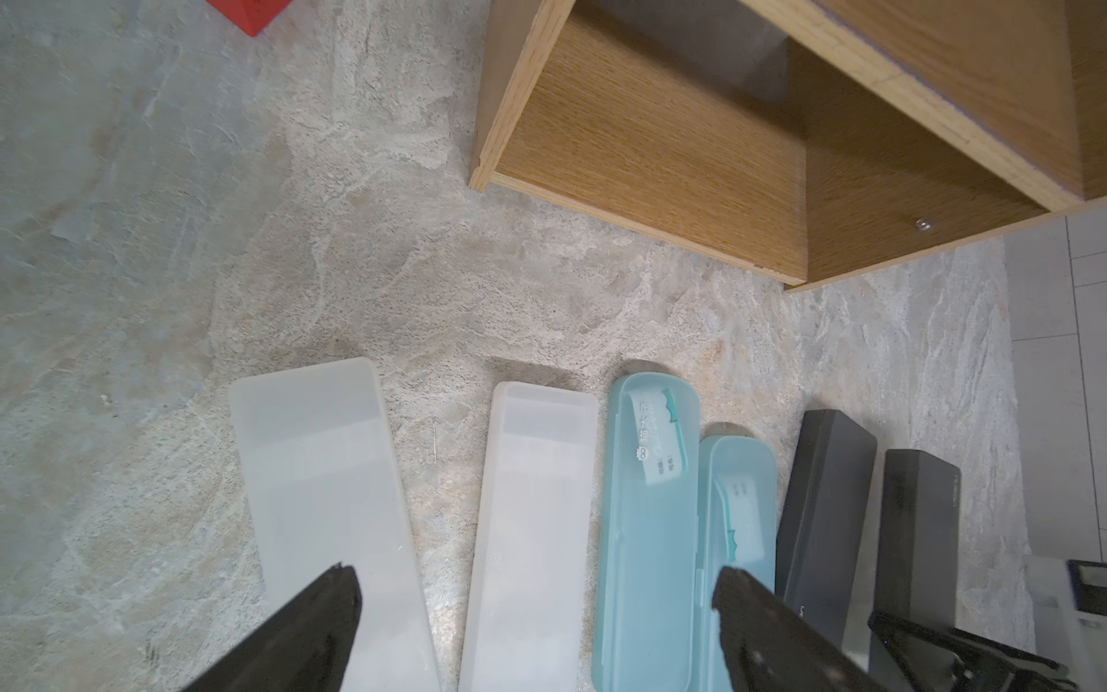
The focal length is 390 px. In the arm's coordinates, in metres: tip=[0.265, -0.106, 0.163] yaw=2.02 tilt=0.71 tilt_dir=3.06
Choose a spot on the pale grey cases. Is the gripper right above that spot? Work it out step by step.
Pale grey cases: pixel (322, 478)
Going straight down, the gripper lands at: (438, 482)
Gap right in the picture ~ -0.060 m
Gap up in the picture ~ 0.008 m
Picture right, in the arm's axes = (cos(yaw), sin(yaw)) = (cos(2.02), sin(2.02)) = (-0.434, 0.901)
Picture up, in the arm's axes = (-sin(yaw), cos(yaw)) = (-0.901, -0.434)
Move = gap right * picture right + gap up * picture up = -0.060 * (-0.434, 0.901) + 0.008 * (-0.901, -0.434) = (0.019, -0.058) m
New position = tip + move = (0.265, -0.106) + (0.019, -0.058) = (0.284, -0.164) m
Length of the move = sqrt(0.019**2 + (-0.058)**2) = 0.061 m
Lined up (within 0.02 m)? 0.061 >= 0.02, so no
